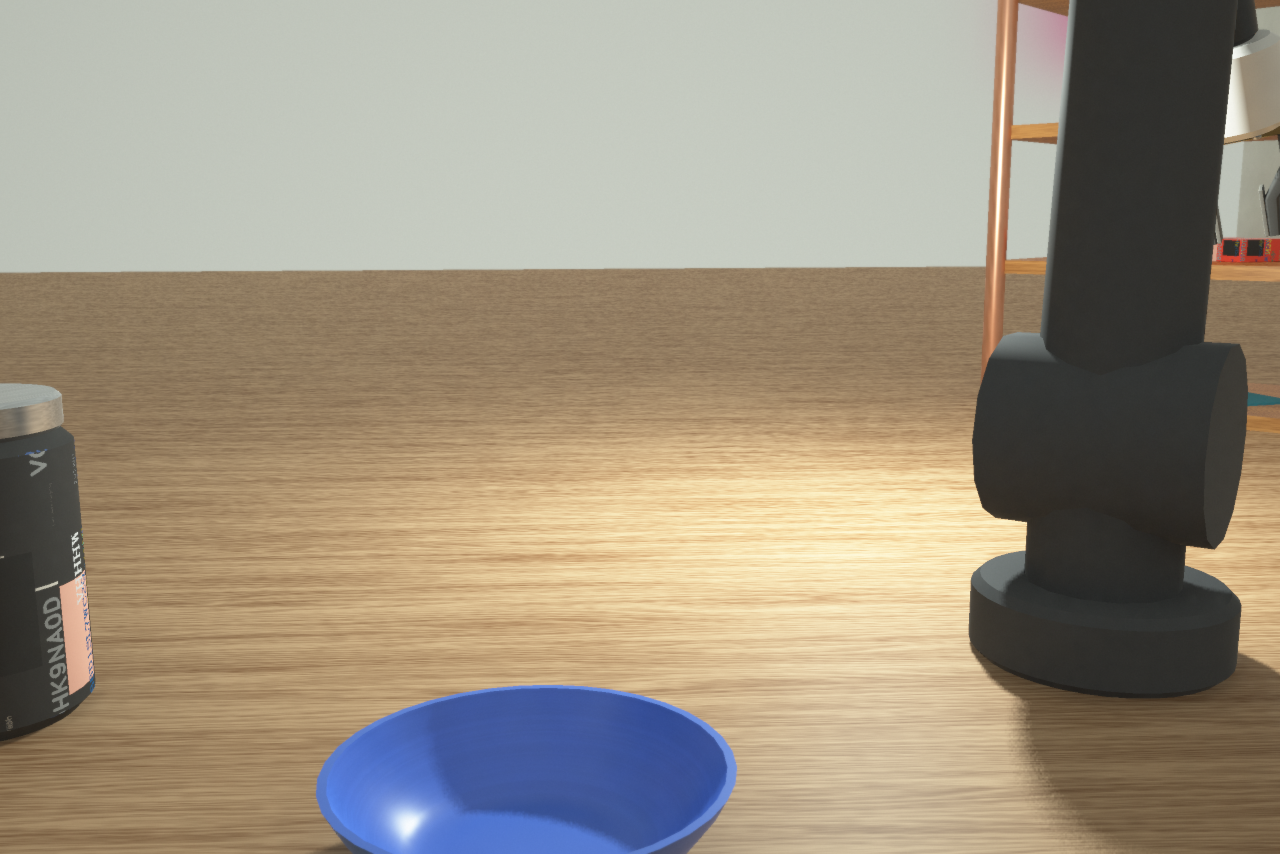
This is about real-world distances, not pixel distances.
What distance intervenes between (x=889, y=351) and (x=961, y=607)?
120.5cm

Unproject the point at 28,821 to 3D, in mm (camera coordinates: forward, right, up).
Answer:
(403, -207, -133)

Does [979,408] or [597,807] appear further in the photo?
[979,408]

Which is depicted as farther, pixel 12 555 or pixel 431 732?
pixel 12 555

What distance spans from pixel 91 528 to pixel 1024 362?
1.962 ft

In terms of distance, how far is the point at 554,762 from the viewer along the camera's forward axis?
1.377 ft

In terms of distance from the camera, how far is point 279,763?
44.5cm

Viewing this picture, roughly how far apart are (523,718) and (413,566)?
28.4 cm

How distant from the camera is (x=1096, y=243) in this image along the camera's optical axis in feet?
1.658

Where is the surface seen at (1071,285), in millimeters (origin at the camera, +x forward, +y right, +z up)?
(514, 186, 61)

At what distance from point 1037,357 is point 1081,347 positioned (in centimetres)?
2.1

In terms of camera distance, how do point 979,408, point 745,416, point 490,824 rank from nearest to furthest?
1. point 490,824
2. point 979,408
3. point 745,416

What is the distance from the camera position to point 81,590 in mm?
489

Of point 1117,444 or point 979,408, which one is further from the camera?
point 979,408

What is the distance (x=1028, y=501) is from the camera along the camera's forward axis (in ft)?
1.735

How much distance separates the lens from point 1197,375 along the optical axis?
485 millimetres

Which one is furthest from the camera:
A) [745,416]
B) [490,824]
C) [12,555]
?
[745,416]

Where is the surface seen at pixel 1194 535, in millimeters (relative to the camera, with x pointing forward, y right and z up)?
(494, 230, -45)

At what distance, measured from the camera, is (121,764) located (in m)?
0.445

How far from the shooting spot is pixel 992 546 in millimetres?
732

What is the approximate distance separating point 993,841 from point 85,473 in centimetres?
80.3

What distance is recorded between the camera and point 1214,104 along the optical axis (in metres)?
0.497

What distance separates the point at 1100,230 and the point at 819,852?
0.939 ft
